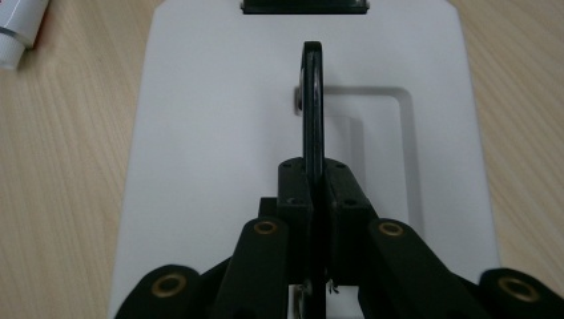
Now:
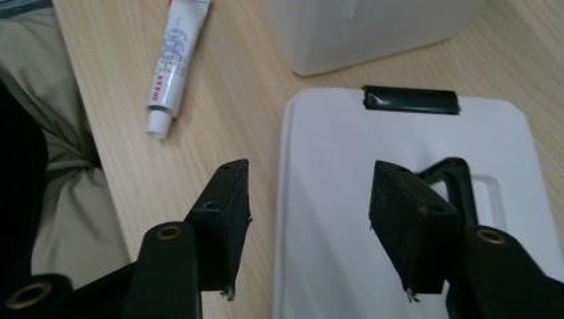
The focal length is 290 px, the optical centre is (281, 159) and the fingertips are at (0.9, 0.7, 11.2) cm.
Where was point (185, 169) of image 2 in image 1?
[44, 104]
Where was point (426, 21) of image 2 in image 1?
out of view
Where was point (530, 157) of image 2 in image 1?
[457, 62]
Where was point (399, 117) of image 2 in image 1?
[286, 22]
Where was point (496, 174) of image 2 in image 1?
[409, 85]
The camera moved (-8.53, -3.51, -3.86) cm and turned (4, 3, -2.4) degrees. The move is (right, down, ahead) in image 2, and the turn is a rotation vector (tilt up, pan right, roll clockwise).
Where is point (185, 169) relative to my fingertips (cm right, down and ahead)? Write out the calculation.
Same point in image 1: (44, 104)
Lens distortion: small
With the camera's turn undone = (44, 104) rotated by (-4, -3, 2.4) degrees = (23, 112)
Parallax in x = 23 - 185 = -162 px
Pixels from centre = 23 - 281 = -258 px
Depth = (focal length * move right - pixels from centre * move ahead) / parallax = (290 * (-8.53) - (-258) * (-3.86)) / (-162) = (-2473.7 - 995.88) / (-162) = -3469.58 / (-162) = 21.4 cm
Right of the camera = (x - centre x) * depth / focal length = (185 - 281) * 21.4 / 290 = -7.1 cm
Down from the camera = (y - centre y) * depth / focal length = (169 - 159) * 21.4 / 290 = 0.7 cm
Offset = (right, down, depth) - fingertips = (-7.1, 0.7, 21.4) - (0.9, 0.7, 11.2) = (-8.0, 0.0, 10.2) cm
Between the fingers? no
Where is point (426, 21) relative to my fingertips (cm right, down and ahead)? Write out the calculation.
Same point in image 1: out of view, so can't triangulate
Estimated depth: about 21.4 cm
Right of the camera: about 10.8 cm
Down from the camera: about -10.3 cm
Offset = (right, down, depth) - fingertips = (10.8, -10.3, 21.4) - (0.9, 0.7, 11.2) = (9.9, -11.0, 10.2) cm
Between the fingers? no
